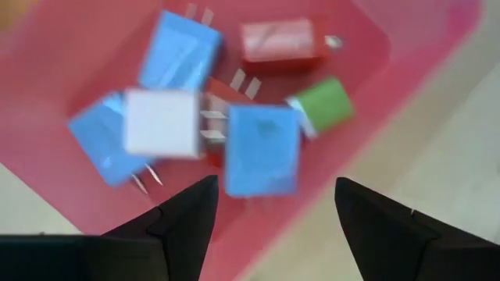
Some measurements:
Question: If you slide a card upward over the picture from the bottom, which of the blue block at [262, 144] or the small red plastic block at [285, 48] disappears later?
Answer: The small red plastic block.

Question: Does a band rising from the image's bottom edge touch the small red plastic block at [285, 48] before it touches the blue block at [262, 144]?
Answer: No.

